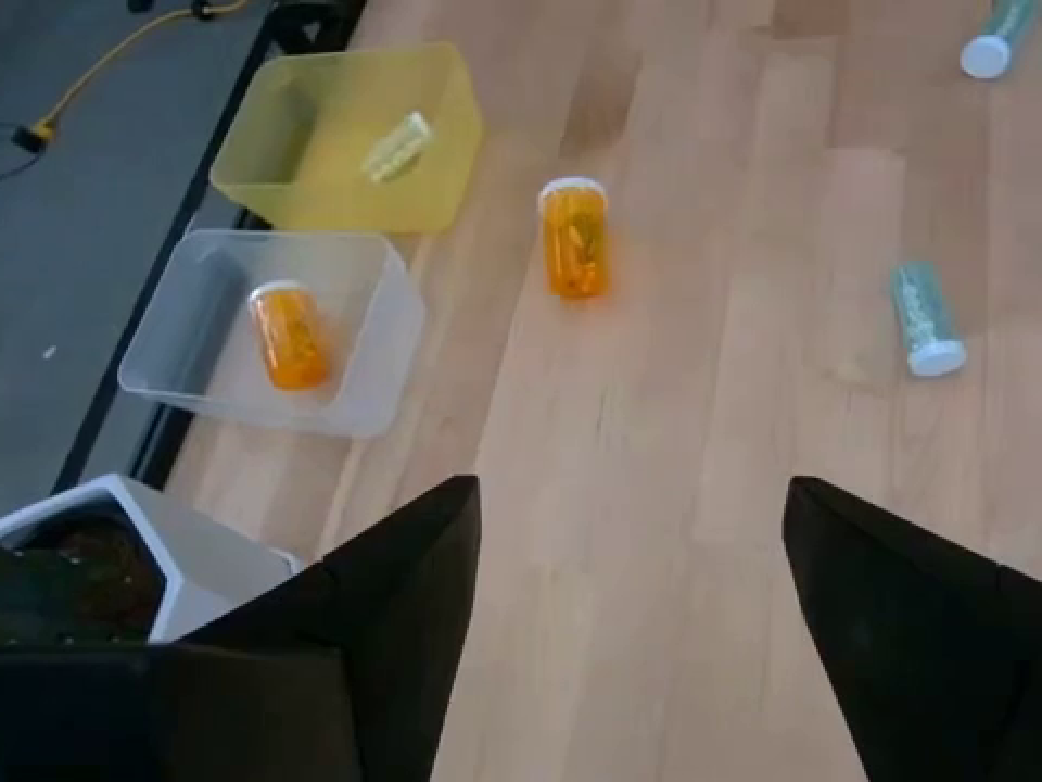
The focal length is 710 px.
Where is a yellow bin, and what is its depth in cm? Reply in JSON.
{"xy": [350, 148], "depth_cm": 58.6}
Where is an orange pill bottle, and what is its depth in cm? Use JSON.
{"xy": [572, 203], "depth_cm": 45.5}
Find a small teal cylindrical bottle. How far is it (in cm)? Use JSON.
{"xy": [934, 344], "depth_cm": 36.8}
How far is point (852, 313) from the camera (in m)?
0.409
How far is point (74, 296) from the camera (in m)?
2.076
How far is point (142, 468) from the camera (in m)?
0.501
